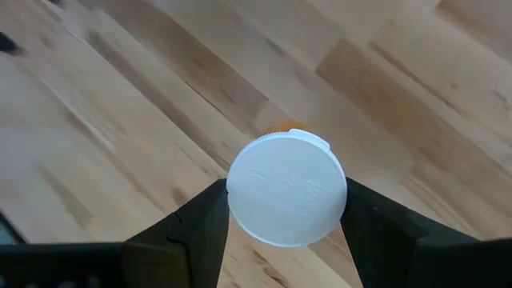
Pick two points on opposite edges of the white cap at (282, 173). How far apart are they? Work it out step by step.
Real span ≈ 4.6 cm
Opposite edges: (274, 132), (298, 247)
Span in the image = √((298 − 274)² + (247 − 132)²) = 117 px
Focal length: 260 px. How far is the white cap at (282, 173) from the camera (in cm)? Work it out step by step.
Depth = focal length × real span ÷ span in the image = 260 × 4.6 ÷ 117 = 10.2 cm
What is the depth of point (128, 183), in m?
0.317
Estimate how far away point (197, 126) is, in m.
0.276
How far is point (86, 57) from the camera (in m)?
0.312
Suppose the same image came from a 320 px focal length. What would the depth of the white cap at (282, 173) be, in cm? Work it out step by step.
Depth = focal length × real span ÷ span in the image = 320 × 4.6 ÷ 117 = 12.6 cm
